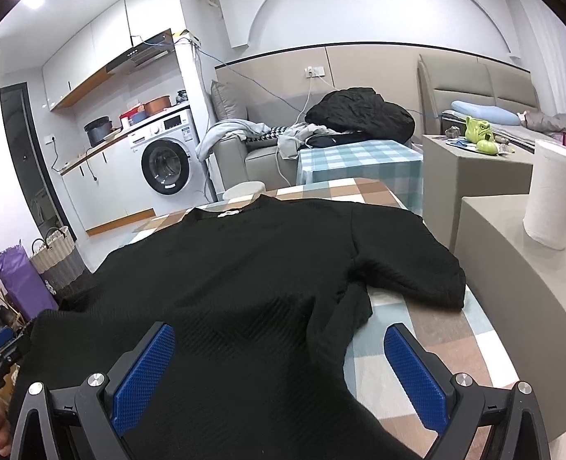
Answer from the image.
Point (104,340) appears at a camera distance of twenty-eight centimetres.
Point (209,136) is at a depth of two hundred one centimetres.
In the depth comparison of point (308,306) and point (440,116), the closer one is point (308,306).
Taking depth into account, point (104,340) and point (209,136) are two hundred one centimetres apart.
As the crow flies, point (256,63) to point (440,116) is two hundred seven centimetres.
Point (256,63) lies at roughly two hundred forty-one centimetres from the camera.
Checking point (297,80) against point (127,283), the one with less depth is point (127,283).
